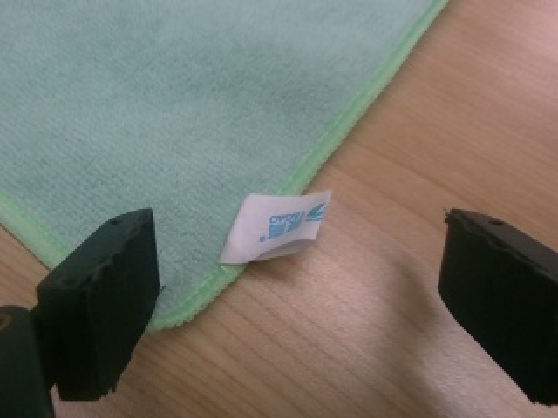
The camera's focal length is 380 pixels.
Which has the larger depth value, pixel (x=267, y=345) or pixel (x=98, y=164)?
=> Pixel (x=98, y=164)
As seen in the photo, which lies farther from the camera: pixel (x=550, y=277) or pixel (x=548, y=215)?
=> Pixel (x=548, y=215)
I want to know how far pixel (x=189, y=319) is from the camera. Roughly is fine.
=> 11 cm
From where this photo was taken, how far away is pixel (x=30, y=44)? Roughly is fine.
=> 15 cm
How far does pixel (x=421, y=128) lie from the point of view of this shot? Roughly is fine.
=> 14 cm
